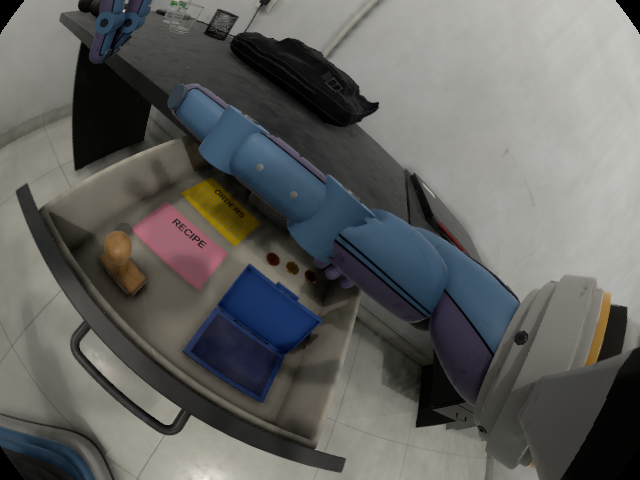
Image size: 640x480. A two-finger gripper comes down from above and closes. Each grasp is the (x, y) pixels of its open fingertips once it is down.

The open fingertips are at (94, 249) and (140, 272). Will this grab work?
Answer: Yes

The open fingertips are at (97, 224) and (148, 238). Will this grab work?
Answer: No

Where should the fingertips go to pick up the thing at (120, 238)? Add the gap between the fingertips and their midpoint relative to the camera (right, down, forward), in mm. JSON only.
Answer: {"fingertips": [[98, 260], [141, 250]], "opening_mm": 52, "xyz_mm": [-205, 16, 172]}

